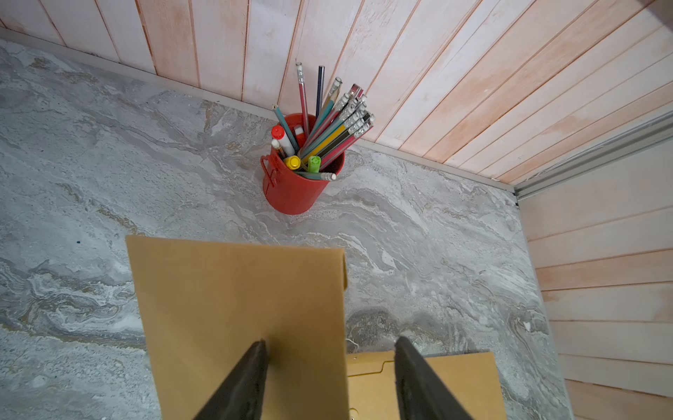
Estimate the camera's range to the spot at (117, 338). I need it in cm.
The spot at (117, 338) sits about 26.2 centimeters away.

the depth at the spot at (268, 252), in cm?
8.8 centimeters or so.

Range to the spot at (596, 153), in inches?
20.9 inches from the camera.

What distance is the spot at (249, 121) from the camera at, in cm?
I'd estimate 40.7 centimeters.

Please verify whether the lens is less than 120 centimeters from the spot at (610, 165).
yes

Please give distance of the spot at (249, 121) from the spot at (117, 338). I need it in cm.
I'd say 32.9 centimeters.

